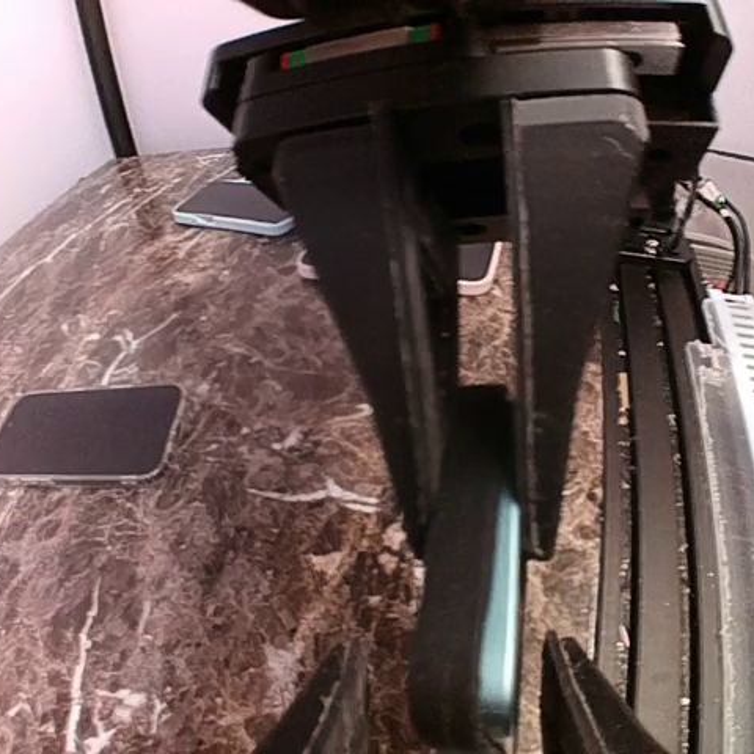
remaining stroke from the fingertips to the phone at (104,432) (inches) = 7.2
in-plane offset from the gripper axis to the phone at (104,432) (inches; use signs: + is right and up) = -8.3, -2.3
